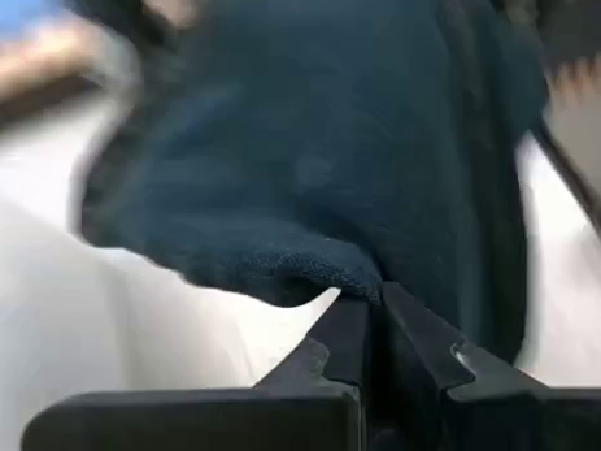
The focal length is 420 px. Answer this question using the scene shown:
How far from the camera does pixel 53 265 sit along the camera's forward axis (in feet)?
1.178

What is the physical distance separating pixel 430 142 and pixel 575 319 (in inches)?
10.88

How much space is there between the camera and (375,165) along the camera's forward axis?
5.17 inches

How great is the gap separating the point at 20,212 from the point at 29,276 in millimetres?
60

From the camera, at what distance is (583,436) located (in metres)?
0.034

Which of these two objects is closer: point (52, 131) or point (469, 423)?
point (469, 423)

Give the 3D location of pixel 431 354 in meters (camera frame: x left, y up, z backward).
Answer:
(-0.021, -0.021, -0.066)

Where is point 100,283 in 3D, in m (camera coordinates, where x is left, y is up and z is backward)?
(0.193, -0.057, -0.421)

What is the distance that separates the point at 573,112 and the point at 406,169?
14.73 inches

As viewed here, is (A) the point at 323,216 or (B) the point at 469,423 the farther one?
(A) the point at 323,216

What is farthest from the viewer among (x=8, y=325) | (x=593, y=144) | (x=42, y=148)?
(x=42, y=148)

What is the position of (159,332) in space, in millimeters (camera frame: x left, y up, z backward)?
(137, -104, -420)

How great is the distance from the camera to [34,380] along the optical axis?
0.274 m

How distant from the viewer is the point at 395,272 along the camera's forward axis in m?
0.120

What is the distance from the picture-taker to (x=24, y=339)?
283 millimetres

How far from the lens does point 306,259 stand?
0.345 feet

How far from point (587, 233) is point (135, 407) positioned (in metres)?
0.407

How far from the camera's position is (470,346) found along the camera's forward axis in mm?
68

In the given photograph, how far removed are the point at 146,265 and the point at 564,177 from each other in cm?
42.5

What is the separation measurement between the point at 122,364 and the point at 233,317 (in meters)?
0.105

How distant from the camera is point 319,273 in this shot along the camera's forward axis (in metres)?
0.102

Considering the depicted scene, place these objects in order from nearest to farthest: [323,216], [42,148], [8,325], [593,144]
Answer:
[323,216] → [8,325] → [593,144] → [42,148]

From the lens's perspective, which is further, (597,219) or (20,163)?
(20,163)
